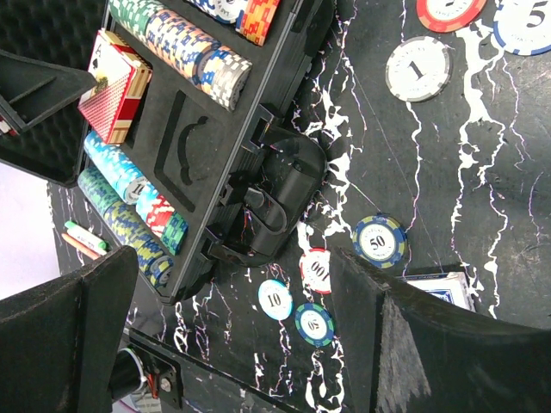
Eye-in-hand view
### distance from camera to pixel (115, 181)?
0.377m

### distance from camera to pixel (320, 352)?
0.339m

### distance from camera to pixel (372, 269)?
0.115m

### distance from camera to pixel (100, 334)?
0.108m

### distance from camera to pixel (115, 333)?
0.122m

